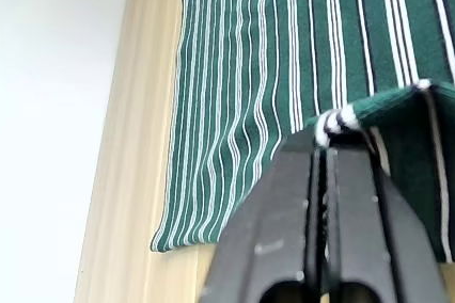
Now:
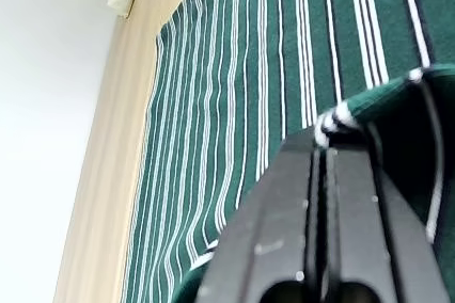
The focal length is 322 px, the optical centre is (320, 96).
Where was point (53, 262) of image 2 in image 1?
[89, 206]
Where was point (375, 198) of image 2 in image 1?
on the gripper
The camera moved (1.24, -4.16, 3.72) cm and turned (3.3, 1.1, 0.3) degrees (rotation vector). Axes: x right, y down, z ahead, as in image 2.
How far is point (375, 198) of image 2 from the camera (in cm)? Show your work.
In image 1: it moves with the camera, so can't triangulate
Depth ≈ 6.0 cm
